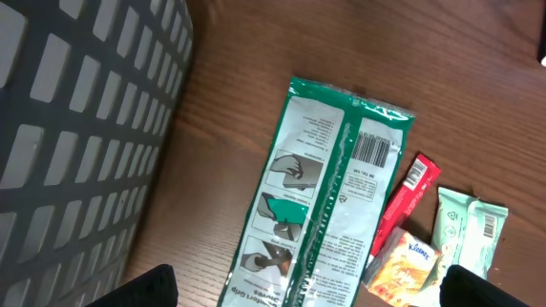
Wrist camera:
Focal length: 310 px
From the camera's view, is it false that the barcode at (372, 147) is to the right of the gripper? Answer: no
Would a rule saying the gripper must be to the right of the barcode, in the camera's view, be satisfied? Answer: no
